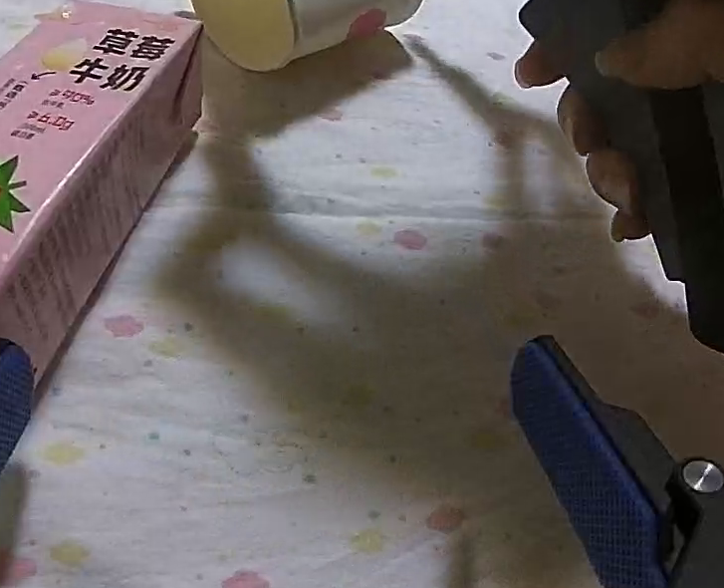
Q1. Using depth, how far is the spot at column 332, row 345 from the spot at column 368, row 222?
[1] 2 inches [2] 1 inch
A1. 1

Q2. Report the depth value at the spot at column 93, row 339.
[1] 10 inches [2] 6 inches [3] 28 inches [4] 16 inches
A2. 2

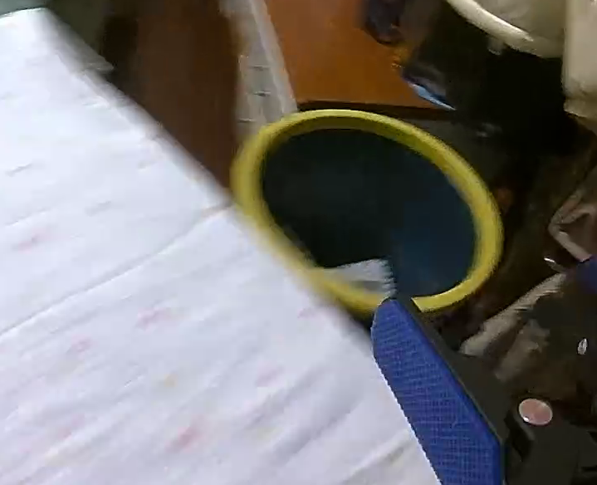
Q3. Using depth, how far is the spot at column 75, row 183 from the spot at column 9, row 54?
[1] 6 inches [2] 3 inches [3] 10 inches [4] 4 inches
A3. 1

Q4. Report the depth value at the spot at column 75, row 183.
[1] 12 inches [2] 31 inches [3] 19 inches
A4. 1

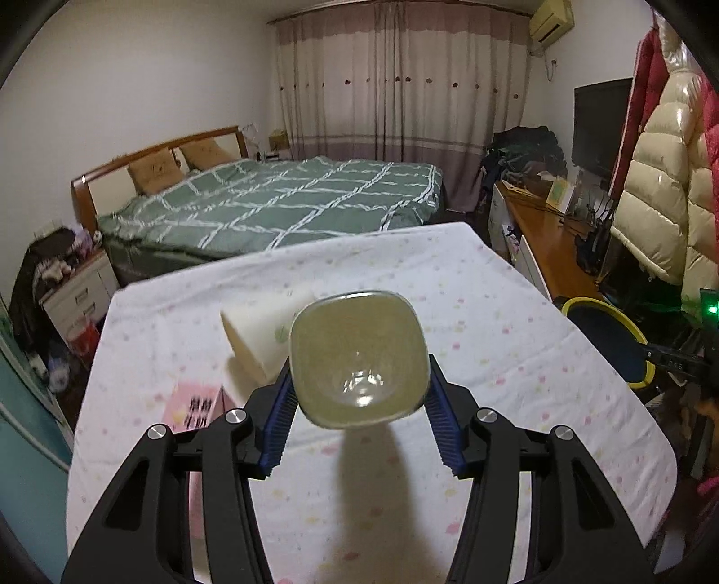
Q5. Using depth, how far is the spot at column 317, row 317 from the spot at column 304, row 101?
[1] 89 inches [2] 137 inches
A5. 2

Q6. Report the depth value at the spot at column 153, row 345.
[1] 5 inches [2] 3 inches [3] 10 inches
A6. 3

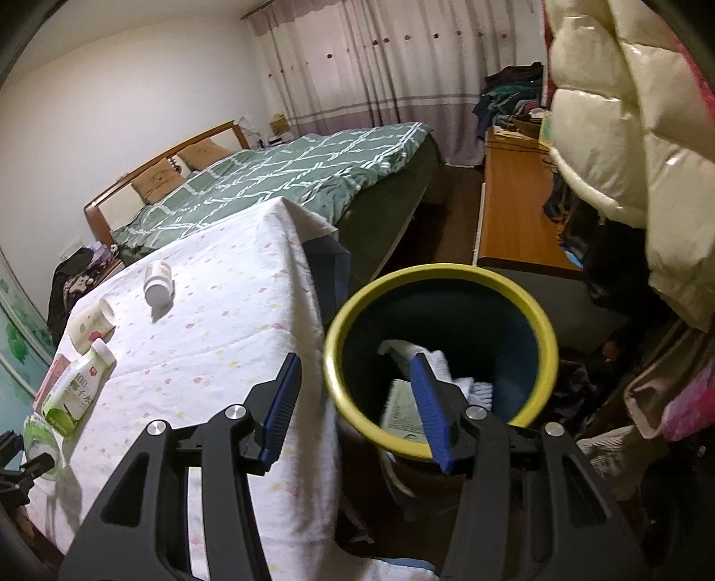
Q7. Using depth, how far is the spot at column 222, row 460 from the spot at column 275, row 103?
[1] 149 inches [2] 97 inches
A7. 1

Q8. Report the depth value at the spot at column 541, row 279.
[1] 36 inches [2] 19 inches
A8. 2

